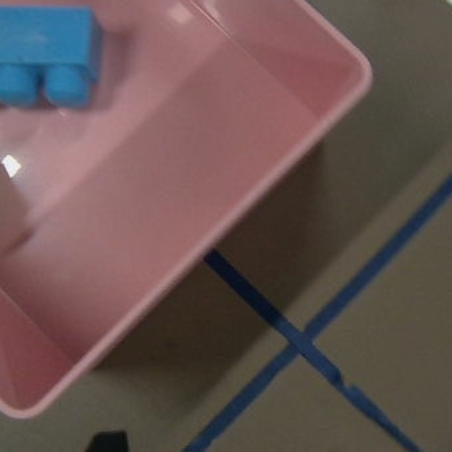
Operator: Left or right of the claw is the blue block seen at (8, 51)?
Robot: Left
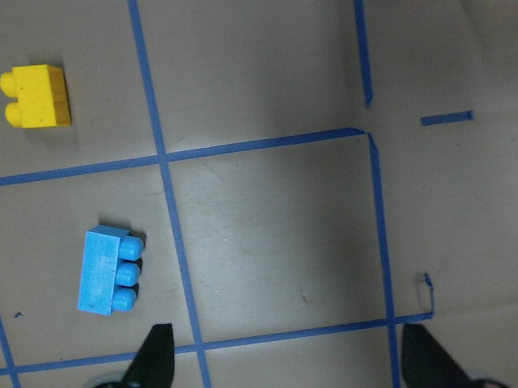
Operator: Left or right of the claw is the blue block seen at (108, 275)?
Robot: Left
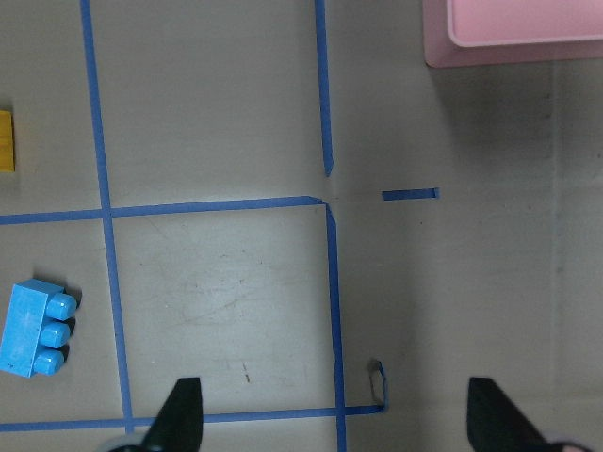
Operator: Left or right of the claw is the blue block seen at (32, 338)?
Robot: Left
